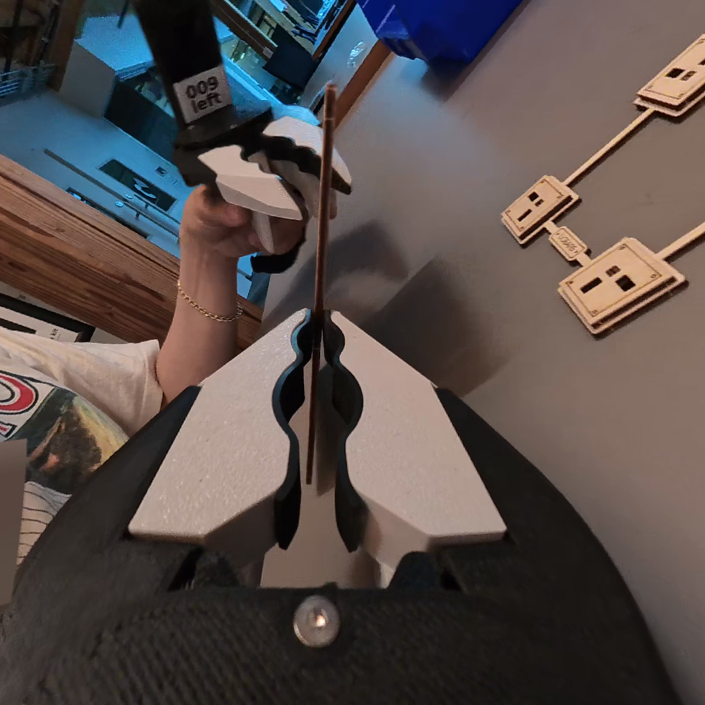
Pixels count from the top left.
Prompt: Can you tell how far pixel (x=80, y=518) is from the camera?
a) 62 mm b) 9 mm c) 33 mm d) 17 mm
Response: a

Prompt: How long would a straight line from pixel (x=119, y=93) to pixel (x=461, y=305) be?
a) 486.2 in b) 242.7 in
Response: b

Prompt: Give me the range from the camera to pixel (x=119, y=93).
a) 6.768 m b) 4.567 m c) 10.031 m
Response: b

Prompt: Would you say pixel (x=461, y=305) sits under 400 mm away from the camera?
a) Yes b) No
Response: a

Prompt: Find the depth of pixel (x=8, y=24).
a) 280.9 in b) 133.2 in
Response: b

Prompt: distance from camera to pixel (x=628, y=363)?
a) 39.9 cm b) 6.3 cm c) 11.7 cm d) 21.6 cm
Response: c

